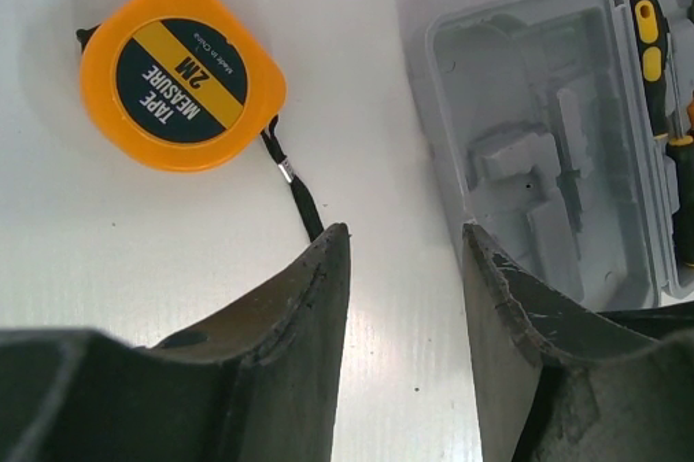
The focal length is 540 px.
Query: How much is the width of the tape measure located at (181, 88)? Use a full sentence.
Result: The physical width of the tape measure located at (181, 88) comes out to 5.6 cm.
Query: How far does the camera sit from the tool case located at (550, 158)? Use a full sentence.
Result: The tool case located at (550, 158) is at a depth of 27.1 cm.
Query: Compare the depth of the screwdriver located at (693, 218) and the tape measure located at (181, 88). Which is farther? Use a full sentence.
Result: From the camera's viewpoint, the farther of the screwdriver located at (693, 218) and the tape measure located at (181, 88) is the screwdriver.
